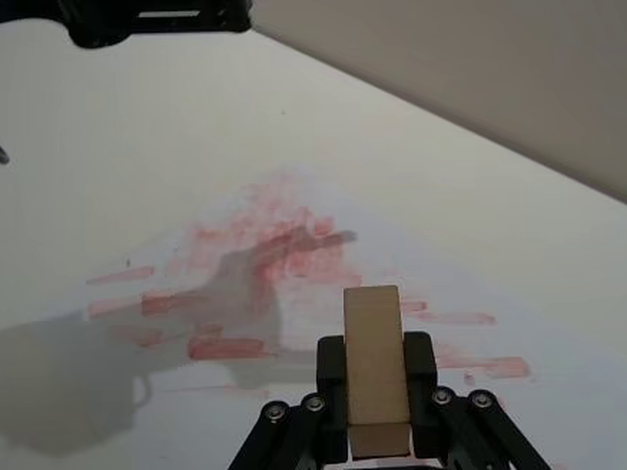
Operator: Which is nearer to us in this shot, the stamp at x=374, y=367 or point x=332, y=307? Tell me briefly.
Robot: The stamp at x=374, y=367 is nearer.
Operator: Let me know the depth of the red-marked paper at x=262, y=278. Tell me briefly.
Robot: Somewhere near 35.1 cm.
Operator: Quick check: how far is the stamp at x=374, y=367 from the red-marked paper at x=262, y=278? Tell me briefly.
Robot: Straight line: 19.8 cm.
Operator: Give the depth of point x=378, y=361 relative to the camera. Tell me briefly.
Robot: Roughly 16.0 cm from the viewpoint.
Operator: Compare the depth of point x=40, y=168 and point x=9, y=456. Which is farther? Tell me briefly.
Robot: Point x=40, y=168 lies farther out.
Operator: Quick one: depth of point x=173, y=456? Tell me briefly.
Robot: I'd say 27.6 cm.
